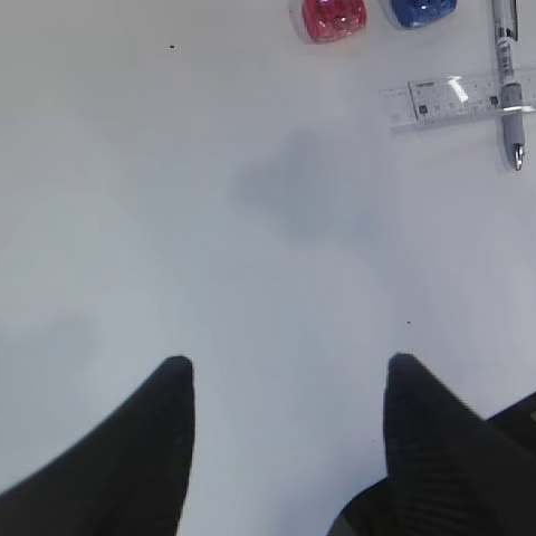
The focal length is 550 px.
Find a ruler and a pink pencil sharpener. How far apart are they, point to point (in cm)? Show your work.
Ruler: at (509, 91), depth ≈ 35.4 cm
Pink pencil sharpener: at (332, 17), depth ≈ 34.7 cm
Difference in the image plane ≈ 12.2 cm
Depth difference = 35.4 - 34.7 = 0.7 cm
Distance = √(difference in the image plane² + depth difference²) = √(12.2² + 0.7²) = 12.2 cm
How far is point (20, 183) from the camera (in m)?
0.325
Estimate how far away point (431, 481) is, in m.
0.091
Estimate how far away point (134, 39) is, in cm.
34.9
